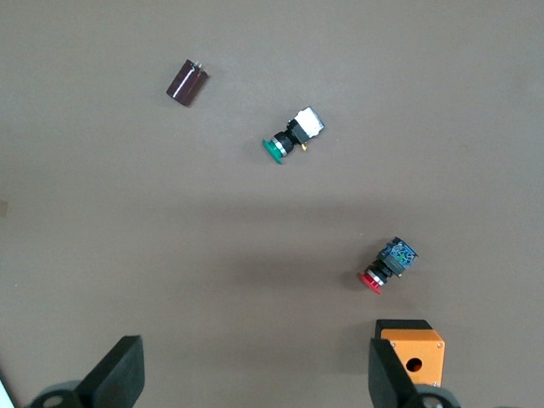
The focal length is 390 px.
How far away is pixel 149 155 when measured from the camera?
0.527 metres

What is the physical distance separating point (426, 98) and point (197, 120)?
30.9cm

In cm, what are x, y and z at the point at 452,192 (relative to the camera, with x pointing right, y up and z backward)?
(25.2, 1.7, -52.7)

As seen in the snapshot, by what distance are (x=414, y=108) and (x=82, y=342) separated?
22.88 inches

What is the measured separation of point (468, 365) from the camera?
0.568m

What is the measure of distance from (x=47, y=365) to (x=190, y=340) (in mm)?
219

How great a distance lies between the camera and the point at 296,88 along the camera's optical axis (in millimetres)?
509

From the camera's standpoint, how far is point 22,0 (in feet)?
1.634

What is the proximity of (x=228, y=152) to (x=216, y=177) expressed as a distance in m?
0.038

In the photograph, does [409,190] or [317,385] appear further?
[317,385]

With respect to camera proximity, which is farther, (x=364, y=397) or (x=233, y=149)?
(x=364, y=397)

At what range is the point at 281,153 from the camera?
49.7cm

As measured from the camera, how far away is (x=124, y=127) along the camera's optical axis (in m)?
0.521

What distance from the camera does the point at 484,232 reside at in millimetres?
536

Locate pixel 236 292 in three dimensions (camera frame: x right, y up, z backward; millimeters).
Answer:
(-51, -128, -556)

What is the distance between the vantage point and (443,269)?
1.789 feet

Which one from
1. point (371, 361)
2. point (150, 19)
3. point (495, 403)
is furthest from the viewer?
point (495, 403)

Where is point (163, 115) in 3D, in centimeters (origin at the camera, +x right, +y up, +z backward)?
(-14.5, 11.8, -51.8)

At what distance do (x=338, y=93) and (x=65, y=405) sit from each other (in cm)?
46.9

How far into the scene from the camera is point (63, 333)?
1.871 ft

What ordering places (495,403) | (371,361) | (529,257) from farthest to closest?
(495,403) > (529,257) > (371,361)

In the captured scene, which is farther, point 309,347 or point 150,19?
point 309,347

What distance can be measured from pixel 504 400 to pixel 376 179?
1.333 ft
